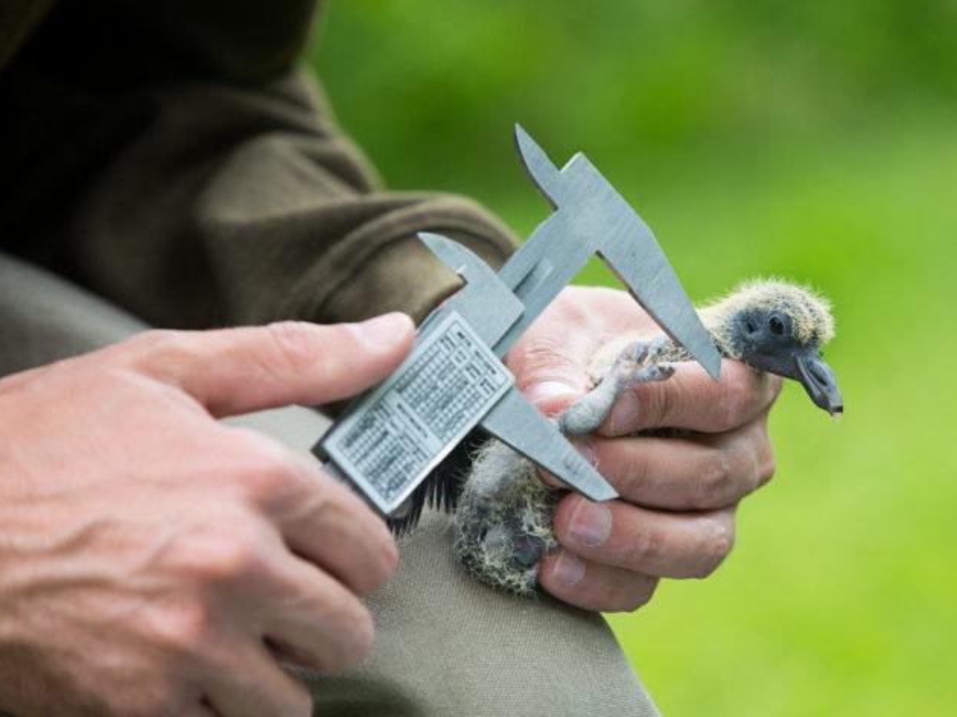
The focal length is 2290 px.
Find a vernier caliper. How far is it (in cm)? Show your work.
Location: (490, 328)
Opposite edges: (359, 489), (636, 215)
Size in pixels = √((636 - 359)² + (489 - 215)²) = 390 px
Actual size ≈ 9.0 cm
Depth = focal length · actual size / size in pixels = 2290 · 9.0 / 390 = 52.8 cm
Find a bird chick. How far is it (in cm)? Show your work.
Location: (616, 369)
Opposite edges: (455, 542), (817, 296)
Size in pixels = √((817 - 455)² + (542 - 296)²) = 438 px
Actual size ≈ 11.1 cm
Depth = focal length · actual size / size in pixels = 2290 · 11.1 / 438 = 58.0 cm
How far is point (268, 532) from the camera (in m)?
0.49
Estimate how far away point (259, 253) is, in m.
0.68
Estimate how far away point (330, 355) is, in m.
0.52
